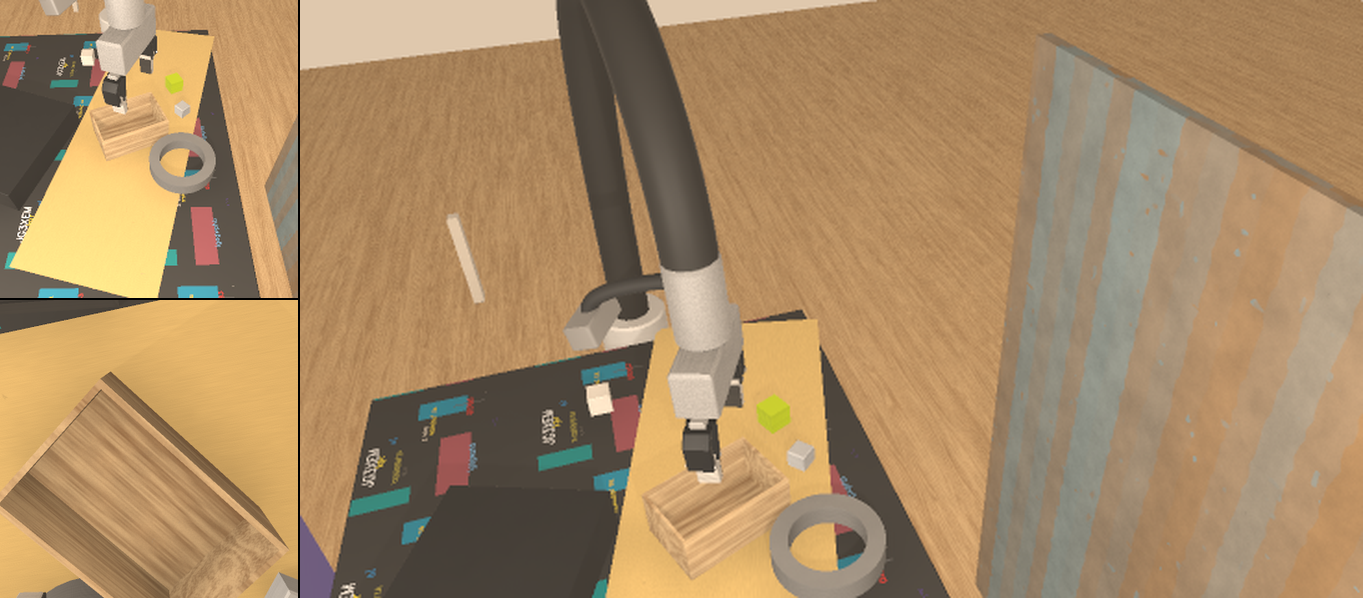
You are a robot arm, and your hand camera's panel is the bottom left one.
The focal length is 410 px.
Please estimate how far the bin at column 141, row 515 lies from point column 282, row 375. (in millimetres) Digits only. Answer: 115
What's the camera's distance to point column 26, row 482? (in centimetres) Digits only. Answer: 22.9
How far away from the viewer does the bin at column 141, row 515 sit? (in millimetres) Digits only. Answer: 247
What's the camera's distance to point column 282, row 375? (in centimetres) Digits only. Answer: 23.1
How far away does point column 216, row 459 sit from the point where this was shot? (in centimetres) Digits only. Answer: 24.2
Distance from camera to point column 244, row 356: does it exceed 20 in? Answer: no
